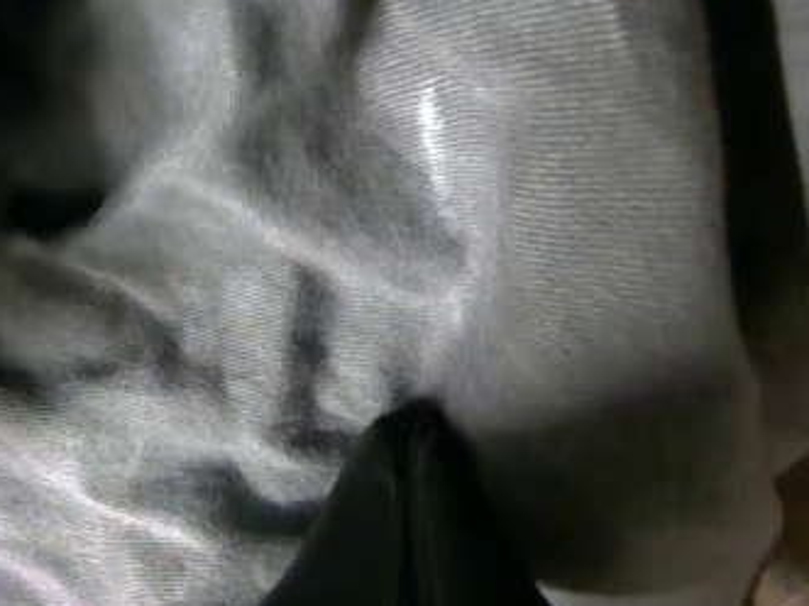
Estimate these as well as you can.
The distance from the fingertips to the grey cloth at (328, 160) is 1.6 inches.
